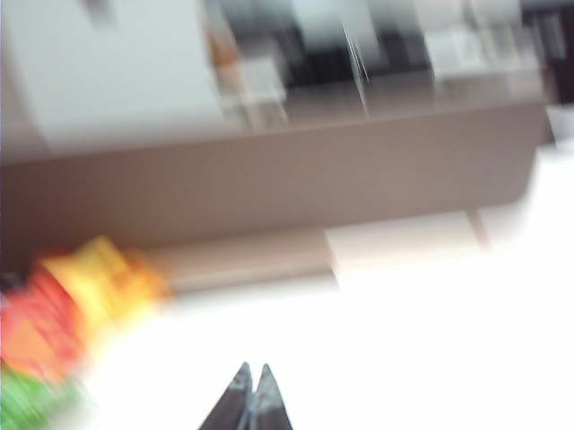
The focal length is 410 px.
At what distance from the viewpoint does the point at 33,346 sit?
617mm

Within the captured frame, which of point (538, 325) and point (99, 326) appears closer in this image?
point (538, 325)

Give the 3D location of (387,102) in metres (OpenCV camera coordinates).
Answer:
(0.156, -0.192, 0.689)

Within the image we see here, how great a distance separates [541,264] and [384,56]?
181.5cm

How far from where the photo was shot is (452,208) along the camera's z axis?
80.2cm

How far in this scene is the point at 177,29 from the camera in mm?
1313

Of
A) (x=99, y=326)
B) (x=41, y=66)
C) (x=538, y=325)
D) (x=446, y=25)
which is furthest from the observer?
(x=446, y=25)

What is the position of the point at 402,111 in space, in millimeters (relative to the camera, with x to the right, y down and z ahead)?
(182, -177, 691)

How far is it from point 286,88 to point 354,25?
494 mm

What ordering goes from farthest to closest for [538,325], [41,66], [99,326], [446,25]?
[446,25], [41,66], [99,326], [538,325]

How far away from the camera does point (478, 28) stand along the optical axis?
2211mm

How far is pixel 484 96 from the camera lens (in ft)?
2.244

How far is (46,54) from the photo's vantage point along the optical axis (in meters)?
1.311

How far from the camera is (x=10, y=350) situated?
0.595m

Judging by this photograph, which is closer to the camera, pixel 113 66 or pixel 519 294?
pixel 519 294

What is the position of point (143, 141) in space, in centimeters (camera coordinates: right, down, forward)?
(-26.0, -12.8, 70.3)

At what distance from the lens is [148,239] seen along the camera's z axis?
31.28 inches

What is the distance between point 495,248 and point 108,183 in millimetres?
765

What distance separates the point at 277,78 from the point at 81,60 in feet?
3.886

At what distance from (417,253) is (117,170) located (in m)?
0.610

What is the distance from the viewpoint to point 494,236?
846mm

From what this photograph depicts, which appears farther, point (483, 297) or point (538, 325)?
point (483, 297)

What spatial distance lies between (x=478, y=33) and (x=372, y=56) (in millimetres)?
571
